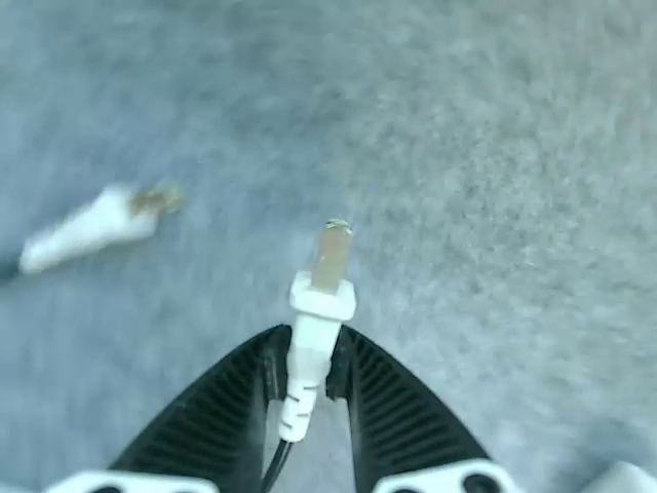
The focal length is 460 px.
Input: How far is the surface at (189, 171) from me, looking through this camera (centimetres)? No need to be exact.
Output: 16
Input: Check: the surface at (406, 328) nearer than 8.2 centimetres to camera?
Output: No.
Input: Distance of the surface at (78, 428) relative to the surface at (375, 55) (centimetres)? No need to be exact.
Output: 17
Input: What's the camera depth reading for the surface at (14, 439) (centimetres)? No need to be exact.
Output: 17
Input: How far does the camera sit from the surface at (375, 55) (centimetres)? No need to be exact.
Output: 15
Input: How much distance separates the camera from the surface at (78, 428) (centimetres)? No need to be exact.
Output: 17
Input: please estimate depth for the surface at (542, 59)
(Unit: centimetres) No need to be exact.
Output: 15
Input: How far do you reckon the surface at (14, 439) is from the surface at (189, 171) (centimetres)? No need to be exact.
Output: 12
